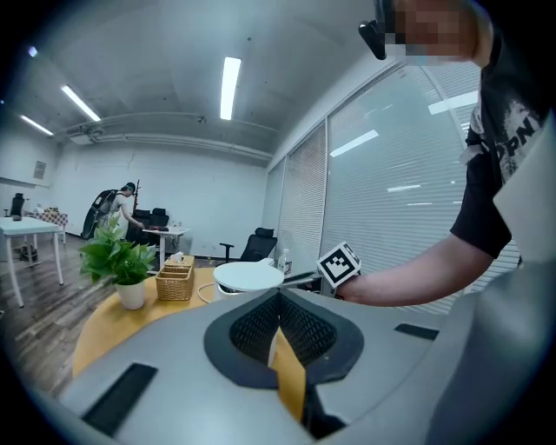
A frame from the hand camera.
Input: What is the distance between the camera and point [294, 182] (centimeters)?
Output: approx. 191.1 centimeters
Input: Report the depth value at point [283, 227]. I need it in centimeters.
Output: approx. 206.5 centimeters
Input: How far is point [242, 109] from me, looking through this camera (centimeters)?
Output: approx. 250.7 centimeters
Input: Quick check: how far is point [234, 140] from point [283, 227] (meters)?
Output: approx. 2.760 meters
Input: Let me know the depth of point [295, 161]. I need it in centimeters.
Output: approx. 193.5 centimeters
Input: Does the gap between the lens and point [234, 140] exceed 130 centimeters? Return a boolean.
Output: true
